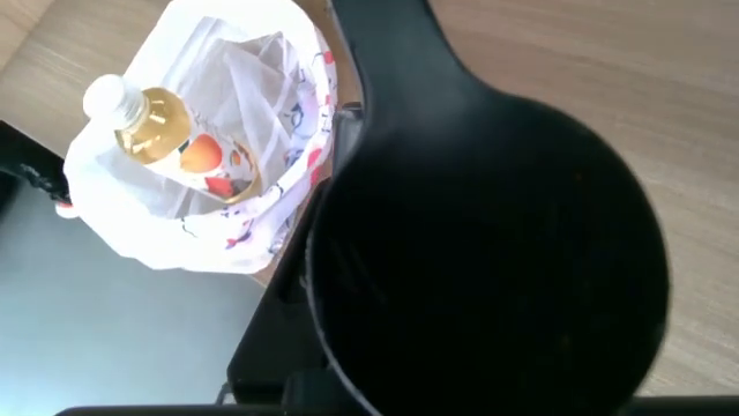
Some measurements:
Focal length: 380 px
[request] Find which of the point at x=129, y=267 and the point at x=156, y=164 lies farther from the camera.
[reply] point at x=129, y=267
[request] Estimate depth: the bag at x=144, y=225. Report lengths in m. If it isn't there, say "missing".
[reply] 0.346
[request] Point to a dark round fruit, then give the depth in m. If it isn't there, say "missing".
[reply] missing
